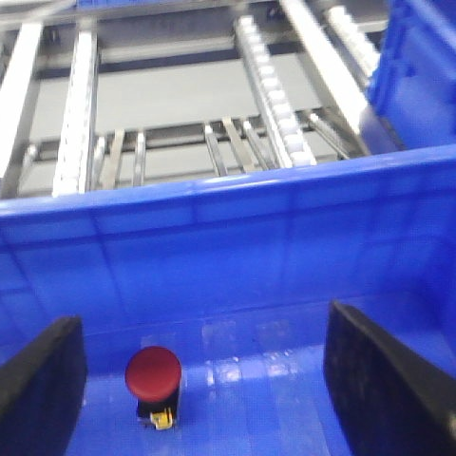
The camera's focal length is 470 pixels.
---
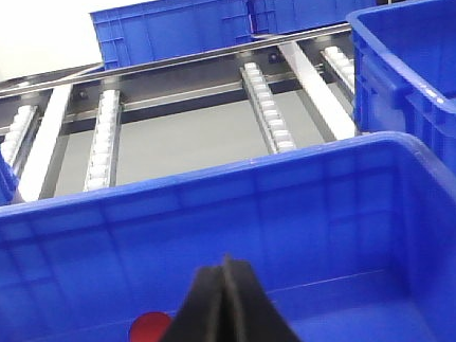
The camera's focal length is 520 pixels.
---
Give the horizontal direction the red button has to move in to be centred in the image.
right
